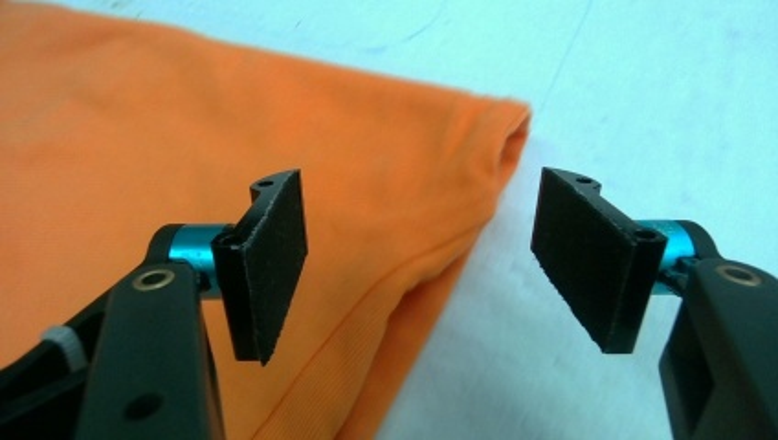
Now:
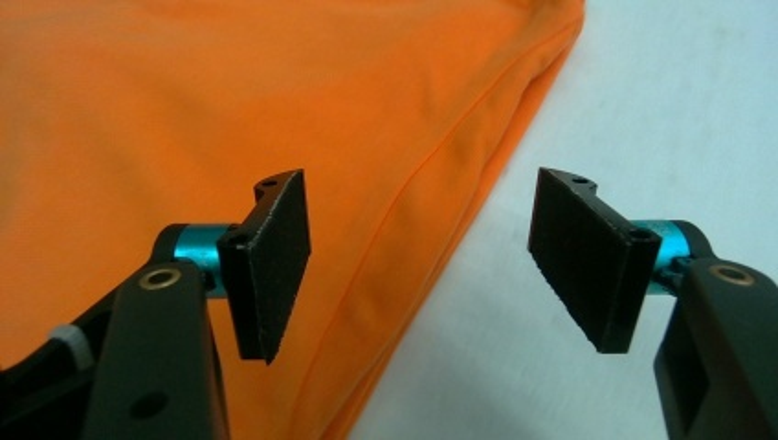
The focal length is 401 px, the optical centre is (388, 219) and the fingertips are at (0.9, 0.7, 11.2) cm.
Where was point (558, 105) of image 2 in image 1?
[558, 122]
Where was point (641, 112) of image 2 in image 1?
[648, 126]
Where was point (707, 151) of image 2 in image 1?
[724, 164]
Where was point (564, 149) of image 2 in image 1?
[566, 167]
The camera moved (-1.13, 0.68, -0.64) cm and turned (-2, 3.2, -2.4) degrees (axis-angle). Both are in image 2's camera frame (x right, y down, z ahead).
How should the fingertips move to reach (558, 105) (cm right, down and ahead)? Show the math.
In image 1: (558, 122)
Lens distortion: small
With the camera's turn undone = (558, 122) rotated by (2, -3.2, 2.4) degrees = (538, 116)
Parallax in x = 538 - 558 = -20 px
Pixels from centre = 538 - 388 = 150 px
Depth = (focal length · move right - pixels from centre · move ahead) / parallax = (401 · (-1.13) - 150 · (-0.64)) / (-20) = (-453.13 - (-96)) / (-20) = -357.13 / (-20) = 17.9 cm
Right of the camera = (x - centre x) · depth / focal length = (558 - 388) · 17.9 / 401 = 7.6 cm
Down from the camera = (y - centre y) · depth / focal length = (105 - 219) · 17.9 / 401 = -5.1 cm
Offset = (right, down, depth) - fingertips = (7.6, -5.1, 17.9) - (0.9, 0.7, 11.2) = (6.7, -5.8, 6.7) cm
Is that point where the fingertips would close? no
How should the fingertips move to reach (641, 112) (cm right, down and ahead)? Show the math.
In image 1: (648, 126)
Lens distortion: small
With the camera's turn undone = (648, 126) rotated by (2, -3.2, 2.4) degrees = (623, 125)
Parallax in x = 623 - 641 = -18 px
Pixels from centre = 623 - 388 = 235 px
Depth = (focal length · move right - pixels from centre · move ahead) / parallax = (401 · (-1.13) - 235 · (-0.64)) / (-18) = (-453.13 - (-150.4)) / (-18) = -302.73 / (-18) = 16.8 cm
Right of the camera = (x - centre x) · depth / focal length = (641 - 388) · 16.8 / 401 = 10.6 cm
Down from the camera = (y - centre y) · depth / focal length = (112 - 219) · 16.8 / 401 = -4.5 cm
Offset = (right, down, depth) - fingertips = (10.6, -4.5, 16.8) - (0.9, 0.7, 11.2) = (9.7, -5.2, 5.6) cm
Is that point where the fingertips would close? no
